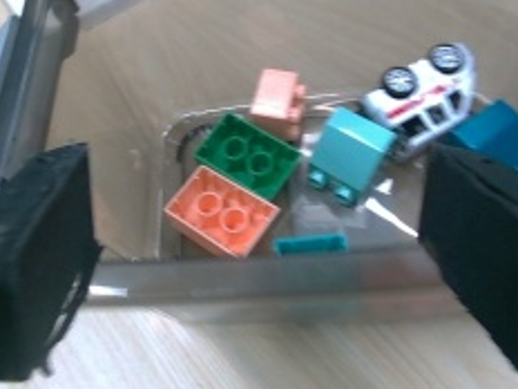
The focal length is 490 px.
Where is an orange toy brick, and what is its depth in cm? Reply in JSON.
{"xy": [222, 209], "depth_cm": 24.0}
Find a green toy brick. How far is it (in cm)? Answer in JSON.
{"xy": [246, 150], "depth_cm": 25.4}
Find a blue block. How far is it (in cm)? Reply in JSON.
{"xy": [494, 133], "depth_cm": 22.9}
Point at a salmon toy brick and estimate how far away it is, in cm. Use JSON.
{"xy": [275, 99], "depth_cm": 25.6}
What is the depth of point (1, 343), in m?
0.067
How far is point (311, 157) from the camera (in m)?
0.250
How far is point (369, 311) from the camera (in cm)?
22.9
